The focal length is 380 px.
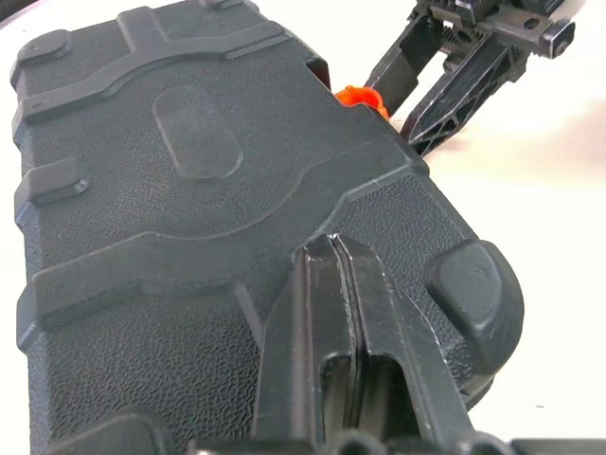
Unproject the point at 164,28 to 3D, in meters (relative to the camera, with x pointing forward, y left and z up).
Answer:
(0.181, 0.068, 0.098)

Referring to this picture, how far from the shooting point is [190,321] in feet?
0.340

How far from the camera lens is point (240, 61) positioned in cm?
16.8

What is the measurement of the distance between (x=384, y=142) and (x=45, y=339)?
0.420 feet

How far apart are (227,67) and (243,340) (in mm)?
123

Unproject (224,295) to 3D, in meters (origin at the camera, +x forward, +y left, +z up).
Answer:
(0.106, 0.022, -0.019)

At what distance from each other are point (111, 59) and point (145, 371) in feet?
0.474

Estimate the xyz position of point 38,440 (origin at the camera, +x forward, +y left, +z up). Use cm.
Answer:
(9.1, 6.6, -5.3)

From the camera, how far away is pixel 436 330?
0.329 ft

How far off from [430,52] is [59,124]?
18.6 centimetres

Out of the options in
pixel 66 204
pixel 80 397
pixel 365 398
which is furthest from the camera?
pixel 66 204

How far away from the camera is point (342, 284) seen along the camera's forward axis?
7.2 cm

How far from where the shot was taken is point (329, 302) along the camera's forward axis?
6.7 centimetres

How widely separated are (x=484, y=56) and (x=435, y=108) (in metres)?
0.031

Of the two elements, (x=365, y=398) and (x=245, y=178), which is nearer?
(x=365, y=398)

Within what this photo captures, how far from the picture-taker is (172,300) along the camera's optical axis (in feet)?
0.352

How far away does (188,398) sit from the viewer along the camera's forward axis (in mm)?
94

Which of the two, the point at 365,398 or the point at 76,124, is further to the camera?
the point at 76,124

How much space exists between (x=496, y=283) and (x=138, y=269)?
0.104 metres

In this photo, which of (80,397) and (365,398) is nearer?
(365,398)

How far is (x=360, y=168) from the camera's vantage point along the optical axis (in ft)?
0.442

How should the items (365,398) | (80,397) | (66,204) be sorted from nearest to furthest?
(365,398) → (80,397) → (66,204)

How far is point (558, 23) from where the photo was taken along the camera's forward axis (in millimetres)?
146
